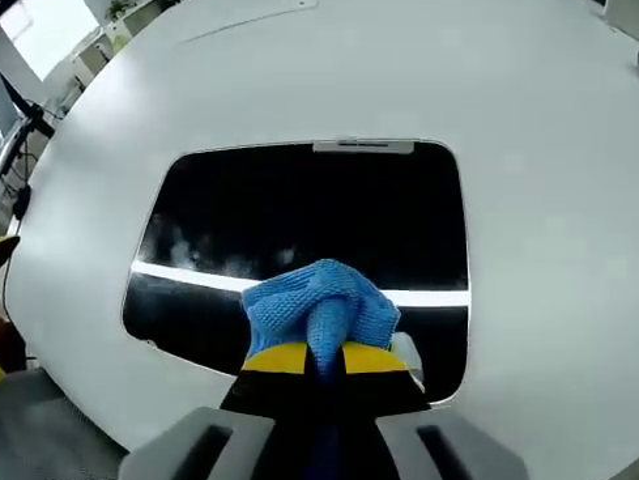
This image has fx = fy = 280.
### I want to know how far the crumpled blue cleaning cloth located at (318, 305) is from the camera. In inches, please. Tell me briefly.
4.2 inches or so.

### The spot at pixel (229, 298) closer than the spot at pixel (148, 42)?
Yes.

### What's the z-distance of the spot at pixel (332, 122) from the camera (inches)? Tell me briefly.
Maybe 7.9 inches.

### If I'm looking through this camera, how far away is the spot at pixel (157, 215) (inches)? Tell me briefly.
Around 7.8 inches.

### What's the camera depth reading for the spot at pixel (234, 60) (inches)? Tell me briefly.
The depth is 11.3 inches.

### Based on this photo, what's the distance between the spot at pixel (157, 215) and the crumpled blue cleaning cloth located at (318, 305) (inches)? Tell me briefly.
approx 6.6 inches

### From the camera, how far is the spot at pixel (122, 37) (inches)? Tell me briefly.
83.7 inches or so.

